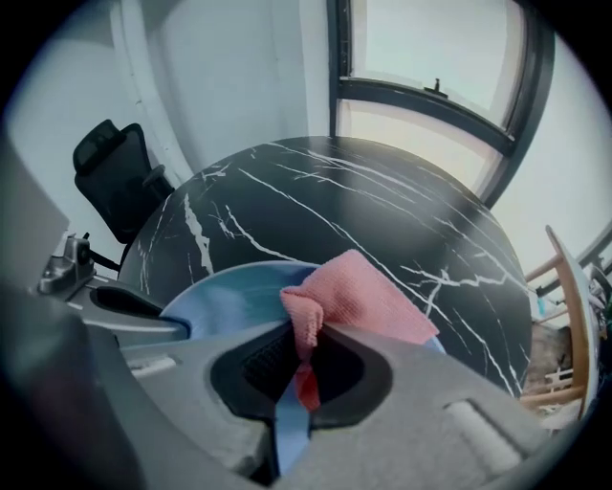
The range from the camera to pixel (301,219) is 18.7 centimeters.
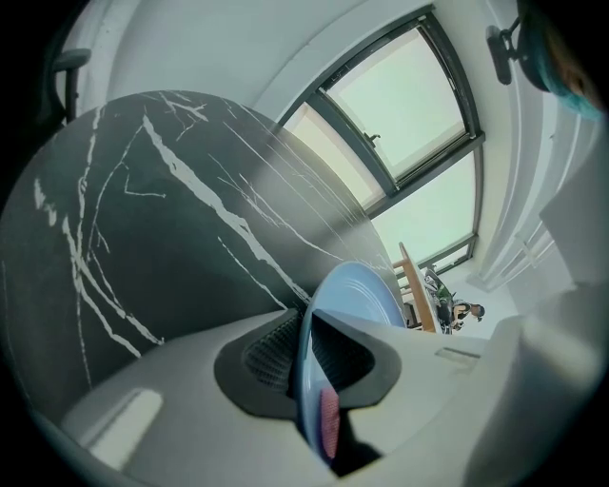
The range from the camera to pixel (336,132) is 71.0 centimeters.
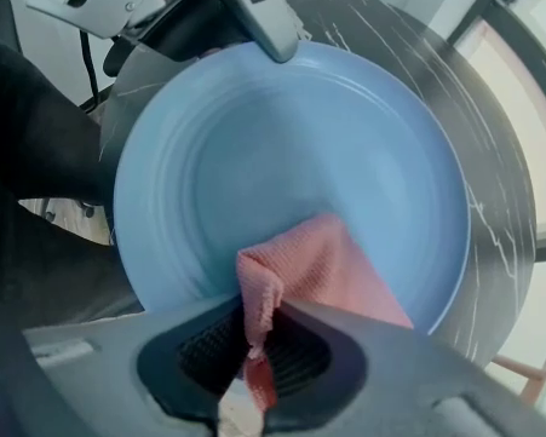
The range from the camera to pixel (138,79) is 13.1 centimeters.
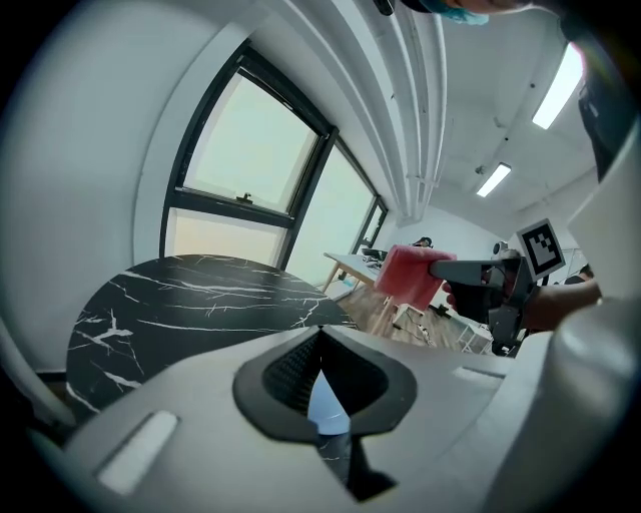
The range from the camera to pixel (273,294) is 52.1 centimeters.
